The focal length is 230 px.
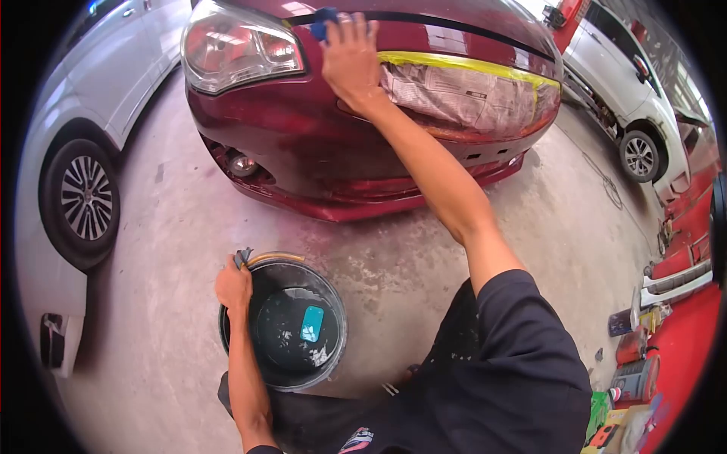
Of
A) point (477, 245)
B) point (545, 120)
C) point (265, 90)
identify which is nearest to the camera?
point (477, 245)

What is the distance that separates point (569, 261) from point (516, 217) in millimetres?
527

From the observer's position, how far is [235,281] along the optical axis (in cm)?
44.9

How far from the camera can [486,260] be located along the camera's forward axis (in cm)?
24.2

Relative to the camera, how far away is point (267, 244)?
0.88m

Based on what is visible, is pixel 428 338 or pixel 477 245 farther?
pixel 428 338

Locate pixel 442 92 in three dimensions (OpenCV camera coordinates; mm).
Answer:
(145, -280, 394)

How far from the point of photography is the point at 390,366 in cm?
70.4

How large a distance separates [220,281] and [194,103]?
1.470ft

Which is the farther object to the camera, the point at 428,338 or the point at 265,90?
the point at 428,338

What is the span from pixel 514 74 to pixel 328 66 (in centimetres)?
42.6

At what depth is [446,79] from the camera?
37.3cm

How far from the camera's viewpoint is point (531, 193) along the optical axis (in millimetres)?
1223

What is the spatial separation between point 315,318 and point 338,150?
20.26 inches

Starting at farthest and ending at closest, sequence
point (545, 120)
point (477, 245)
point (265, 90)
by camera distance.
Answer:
point (545, 120) > point (265, 90) > point (477, 245)

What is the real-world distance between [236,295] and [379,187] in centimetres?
47.3

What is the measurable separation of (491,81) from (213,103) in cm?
61.9

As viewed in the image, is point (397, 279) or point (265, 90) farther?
point (397, 279)

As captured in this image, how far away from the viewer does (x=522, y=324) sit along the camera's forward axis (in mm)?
172

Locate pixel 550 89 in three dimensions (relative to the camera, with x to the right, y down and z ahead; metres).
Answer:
(0.571, -0.451, 0.466)

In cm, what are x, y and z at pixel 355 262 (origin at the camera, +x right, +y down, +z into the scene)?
(-5.4, 11.7, 88.4)

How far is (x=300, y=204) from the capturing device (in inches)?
27.46

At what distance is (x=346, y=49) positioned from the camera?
28.0 cm
